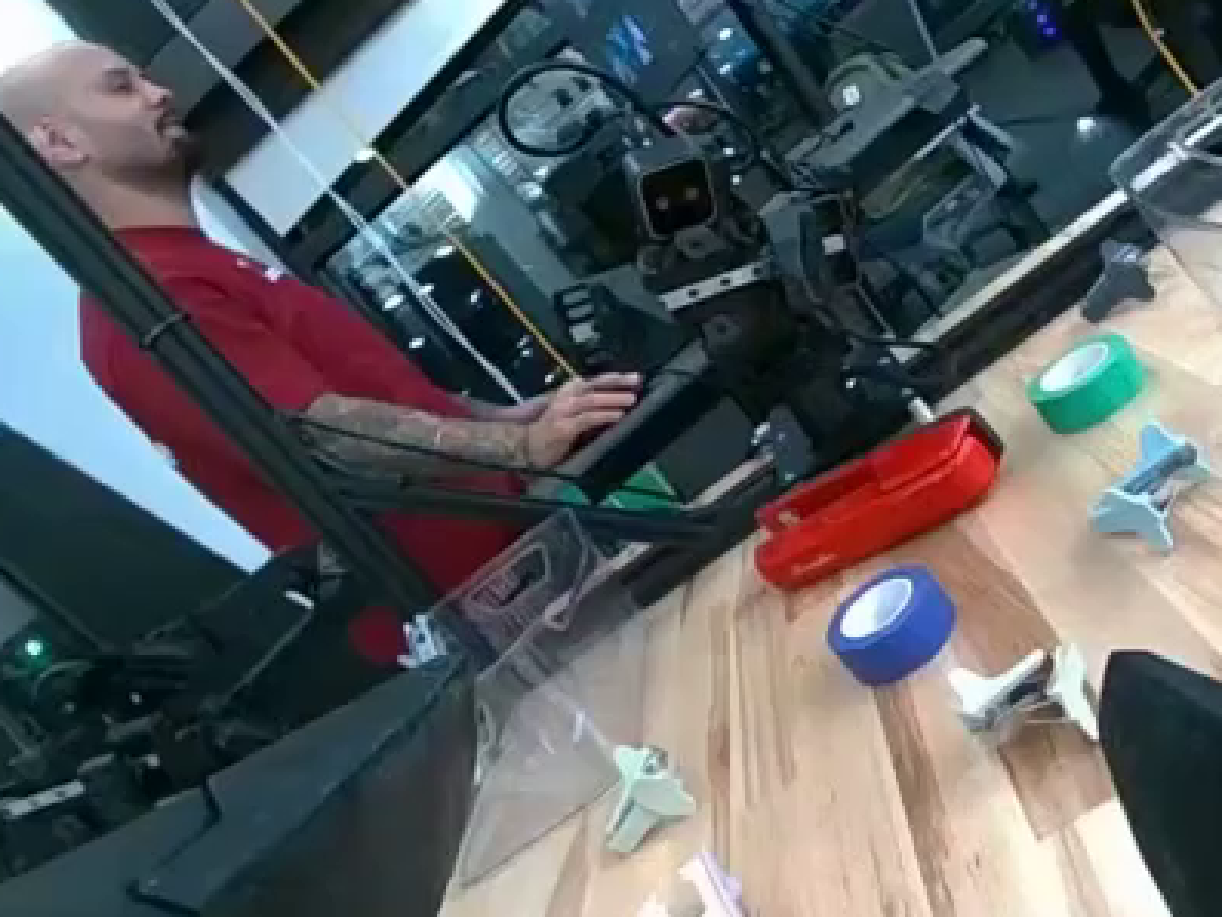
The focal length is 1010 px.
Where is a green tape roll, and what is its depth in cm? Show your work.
Position in the image: (1085, 386)
Edge pixels: (1041, 415), (1133, 354)
Apparent size = √((1133 - 1041)² + (415 - 354)²) = 110 px
Actual size ≈ 5.9 cm
Depth = focal length · actual size / apparent size = 1010 · 5.9 / 110 = 54.2 cm
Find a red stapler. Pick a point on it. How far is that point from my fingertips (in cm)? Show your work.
Where the fingertips would meet: pixel (812, 690), depth ≈ 10.9 cm
Red stapler: pixel (915, 484), depth ≈ 58.0 cm
Ahead = object depth - fingertip depth = 58.0 - 10.9 = 47.1 cm
Right of the fingertips ≈ 10.5 cm
Down from the fingertips ≈ -3.9 cm
Distance = √(ahead² + right² + down²) = √(47.1² + 10.5² + (-3.9)²) = 48.4 cm
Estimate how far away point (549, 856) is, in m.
0.576
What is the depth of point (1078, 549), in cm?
46.8
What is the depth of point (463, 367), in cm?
364.2
